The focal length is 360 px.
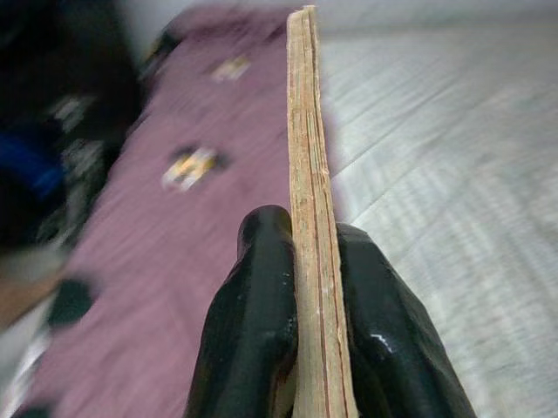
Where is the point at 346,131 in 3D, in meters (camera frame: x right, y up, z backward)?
(0.140, 0.158, -0.731)

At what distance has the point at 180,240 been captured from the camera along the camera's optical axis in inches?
20.15

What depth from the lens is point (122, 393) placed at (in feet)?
1.14

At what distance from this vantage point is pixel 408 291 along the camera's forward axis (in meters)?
0.07

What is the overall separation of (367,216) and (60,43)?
32.23 inches

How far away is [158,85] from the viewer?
3.055 ft

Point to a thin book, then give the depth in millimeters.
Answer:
[307, 175], 92 millimeters

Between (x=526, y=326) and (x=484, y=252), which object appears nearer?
(x=526, y=326)

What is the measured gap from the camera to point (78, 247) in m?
0.53

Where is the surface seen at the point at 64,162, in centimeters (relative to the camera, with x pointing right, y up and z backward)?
(-56.8, 12.0, -94.1)

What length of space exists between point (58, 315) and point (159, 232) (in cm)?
16.4

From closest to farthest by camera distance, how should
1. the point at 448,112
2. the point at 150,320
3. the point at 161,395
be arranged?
the point at 161,395
the point at 150,320
the point at 448,112

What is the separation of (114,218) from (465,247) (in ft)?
1.72

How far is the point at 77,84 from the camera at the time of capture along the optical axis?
898 millimetres

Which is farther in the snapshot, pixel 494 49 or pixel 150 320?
pixel 494 49

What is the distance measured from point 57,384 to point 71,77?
780 millimetres

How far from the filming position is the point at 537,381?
34.3cm

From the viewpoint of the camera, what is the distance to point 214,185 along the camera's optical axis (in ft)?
1.97
